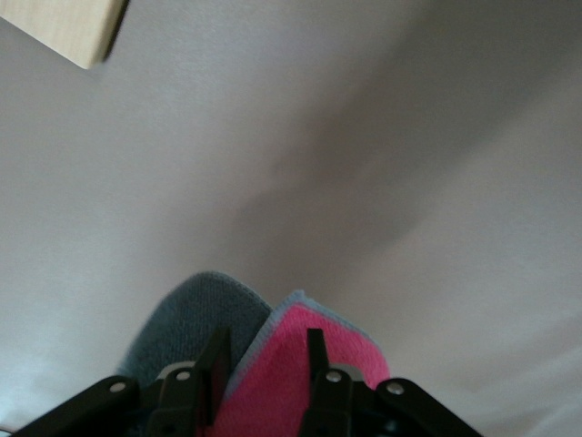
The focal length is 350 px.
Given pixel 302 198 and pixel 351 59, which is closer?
pixel 351 59

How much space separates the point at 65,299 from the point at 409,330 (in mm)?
384

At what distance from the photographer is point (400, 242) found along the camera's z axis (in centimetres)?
31.4

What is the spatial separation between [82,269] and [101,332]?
0.106m

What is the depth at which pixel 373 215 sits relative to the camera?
30.0 cm

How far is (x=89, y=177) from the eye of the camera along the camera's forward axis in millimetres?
297

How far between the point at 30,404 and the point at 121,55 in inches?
23.10

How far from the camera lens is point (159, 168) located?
0.288 m

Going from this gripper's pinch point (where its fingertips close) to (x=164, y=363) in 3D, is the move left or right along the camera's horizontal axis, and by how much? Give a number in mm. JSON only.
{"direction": "left", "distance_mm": 47}

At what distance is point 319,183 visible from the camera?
0.286 meters

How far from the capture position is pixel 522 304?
348 mm

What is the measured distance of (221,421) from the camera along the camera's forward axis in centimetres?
13.7

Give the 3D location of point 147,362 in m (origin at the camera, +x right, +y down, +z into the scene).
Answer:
(-0.066, 0.064, 0.157)

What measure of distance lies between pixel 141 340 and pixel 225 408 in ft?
0.186

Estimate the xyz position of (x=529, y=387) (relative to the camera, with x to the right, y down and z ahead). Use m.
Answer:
(0.291, 0.206, 0.429)

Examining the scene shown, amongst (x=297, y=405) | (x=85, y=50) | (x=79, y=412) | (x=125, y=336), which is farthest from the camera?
(x=125, y=336)

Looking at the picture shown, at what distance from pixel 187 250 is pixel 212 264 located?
2.7 centimetres

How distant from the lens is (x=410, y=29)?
21.8cm

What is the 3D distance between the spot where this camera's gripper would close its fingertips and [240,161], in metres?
0.159

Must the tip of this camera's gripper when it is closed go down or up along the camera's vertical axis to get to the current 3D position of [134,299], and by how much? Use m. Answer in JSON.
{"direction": "down", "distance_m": 0.027}

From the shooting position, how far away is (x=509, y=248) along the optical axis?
1.015ft

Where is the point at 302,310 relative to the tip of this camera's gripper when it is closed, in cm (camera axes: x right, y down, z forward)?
(1.5, -1.7, 0.3)

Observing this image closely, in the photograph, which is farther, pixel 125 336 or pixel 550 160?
pixel 125 336

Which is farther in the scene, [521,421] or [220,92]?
[521,421]

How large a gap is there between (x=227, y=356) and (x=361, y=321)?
25.5 cm

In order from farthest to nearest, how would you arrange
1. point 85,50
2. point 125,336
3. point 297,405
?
point 125,336
point 85,50
point 297,405

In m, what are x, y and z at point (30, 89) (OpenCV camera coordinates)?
(-0.193, -0.096, 0.256)
